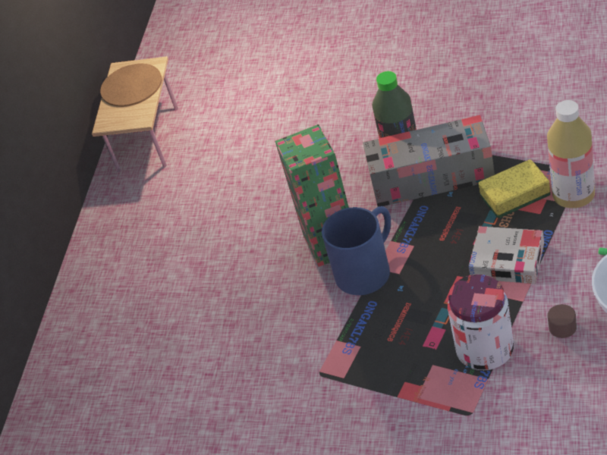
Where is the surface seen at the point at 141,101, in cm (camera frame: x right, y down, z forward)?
(-25.9, -20.2, 203.6)

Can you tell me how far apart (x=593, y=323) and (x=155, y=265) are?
0.655m

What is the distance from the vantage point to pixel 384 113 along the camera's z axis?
188.1cm

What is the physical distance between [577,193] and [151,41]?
2.923 ft

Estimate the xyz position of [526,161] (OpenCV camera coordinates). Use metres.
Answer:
(0.327, -0.097, 1.867)

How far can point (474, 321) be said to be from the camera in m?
1.590

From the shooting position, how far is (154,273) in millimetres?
1909

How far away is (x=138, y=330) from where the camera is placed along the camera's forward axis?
6.026 ft

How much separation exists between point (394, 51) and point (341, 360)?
0.652 m

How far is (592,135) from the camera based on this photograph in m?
1.920

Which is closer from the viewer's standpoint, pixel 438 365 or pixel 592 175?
pixel 438 365

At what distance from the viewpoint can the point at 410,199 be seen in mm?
1902

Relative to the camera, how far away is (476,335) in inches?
63.17

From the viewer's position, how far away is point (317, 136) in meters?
1.746

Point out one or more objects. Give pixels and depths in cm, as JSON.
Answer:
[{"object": "box", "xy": [429, 161], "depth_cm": 185.2}, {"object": "bottle", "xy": [570, 158], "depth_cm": 175.5}]

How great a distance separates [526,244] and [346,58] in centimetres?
56.6

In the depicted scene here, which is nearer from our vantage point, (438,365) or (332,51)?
(438,365)
